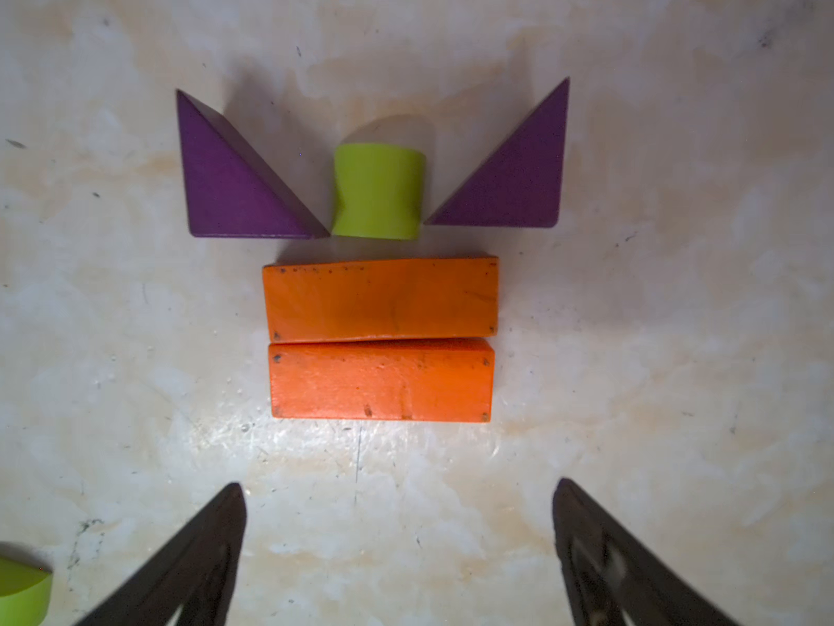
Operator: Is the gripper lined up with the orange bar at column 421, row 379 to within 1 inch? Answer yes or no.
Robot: yes
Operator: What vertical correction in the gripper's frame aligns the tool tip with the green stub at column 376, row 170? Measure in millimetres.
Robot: up by 73 millimetres
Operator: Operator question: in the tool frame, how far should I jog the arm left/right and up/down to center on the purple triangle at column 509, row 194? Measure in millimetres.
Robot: right by 38 millimetres, then up by 68 millimetres
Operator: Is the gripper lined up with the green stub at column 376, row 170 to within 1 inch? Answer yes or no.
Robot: no
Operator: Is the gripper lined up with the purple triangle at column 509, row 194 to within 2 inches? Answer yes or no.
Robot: no
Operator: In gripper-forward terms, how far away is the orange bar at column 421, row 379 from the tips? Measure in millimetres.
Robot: about 53 millimetres
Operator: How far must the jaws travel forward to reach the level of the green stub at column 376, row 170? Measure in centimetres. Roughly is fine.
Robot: about 7 centimetres
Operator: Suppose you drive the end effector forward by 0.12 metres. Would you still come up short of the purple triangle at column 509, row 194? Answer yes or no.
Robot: no
